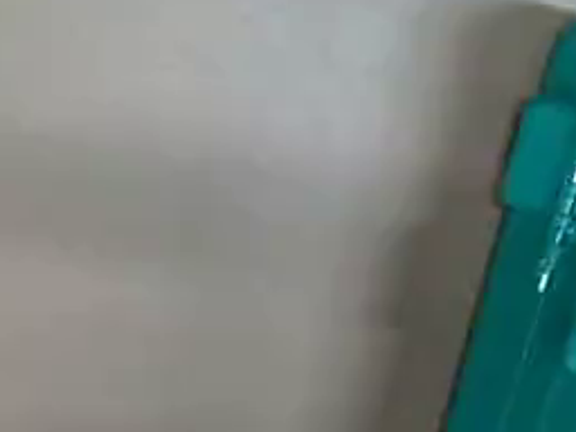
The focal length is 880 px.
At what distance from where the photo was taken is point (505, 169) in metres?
0.324

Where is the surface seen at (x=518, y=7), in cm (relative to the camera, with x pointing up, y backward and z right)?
(6.8, -31.6, 7.5)

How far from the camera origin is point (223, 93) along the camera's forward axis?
0.273m

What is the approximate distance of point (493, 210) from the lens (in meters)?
0.328

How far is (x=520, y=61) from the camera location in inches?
12.61

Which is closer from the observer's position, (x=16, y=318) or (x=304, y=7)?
(x=16, y=318)

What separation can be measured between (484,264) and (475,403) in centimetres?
5.1

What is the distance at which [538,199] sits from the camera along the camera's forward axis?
0.999 ft

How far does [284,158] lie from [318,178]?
14mm

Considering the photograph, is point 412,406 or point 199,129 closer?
point 199,129

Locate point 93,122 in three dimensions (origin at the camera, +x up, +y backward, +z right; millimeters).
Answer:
(27, -256, -57)

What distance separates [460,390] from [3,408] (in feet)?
0.549

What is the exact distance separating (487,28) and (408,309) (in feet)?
0.320

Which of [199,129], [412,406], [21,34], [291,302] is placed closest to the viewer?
[21,34]

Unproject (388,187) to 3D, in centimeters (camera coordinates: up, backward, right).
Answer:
(0.9, -30.6, 3.3)

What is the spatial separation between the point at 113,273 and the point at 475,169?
13.4cm

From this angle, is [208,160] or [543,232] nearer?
[208,160]

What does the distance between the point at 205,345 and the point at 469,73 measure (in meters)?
0.127

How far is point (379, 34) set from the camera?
29.3cm

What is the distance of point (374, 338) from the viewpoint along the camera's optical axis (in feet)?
1.035

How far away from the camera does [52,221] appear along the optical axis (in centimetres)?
25.5

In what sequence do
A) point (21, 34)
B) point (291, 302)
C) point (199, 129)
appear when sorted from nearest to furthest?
point (21, 34) < point (199, 129) < point (291, 302)

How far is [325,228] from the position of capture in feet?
0.975
